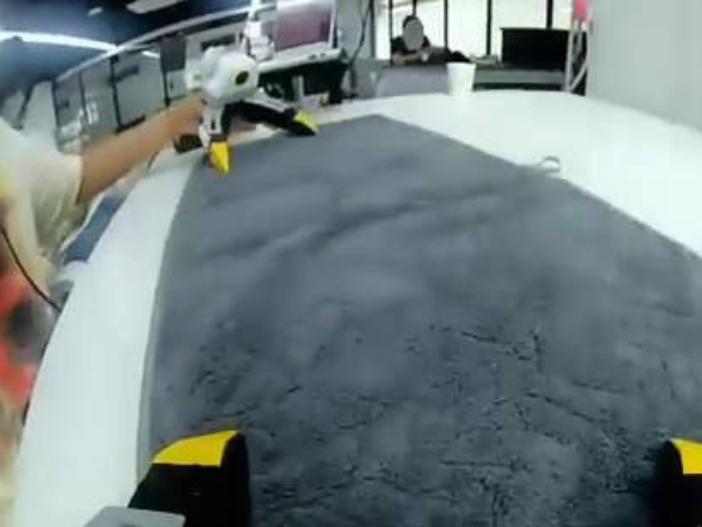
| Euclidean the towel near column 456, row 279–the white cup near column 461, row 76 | 796 mm. |
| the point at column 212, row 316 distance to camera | 188 mm. |
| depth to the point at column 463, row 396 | 121 mm. |
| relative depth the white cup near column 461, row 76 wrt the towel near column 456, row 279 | 607 mm. |
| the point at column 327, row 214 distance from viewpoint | 270 mm. |
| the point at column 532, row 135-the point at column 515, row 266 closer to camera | The point at column 515, row 266. |
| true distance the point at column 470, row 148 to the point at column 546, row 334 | 292 mm. |
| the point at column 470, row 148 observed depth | 377 mm. |
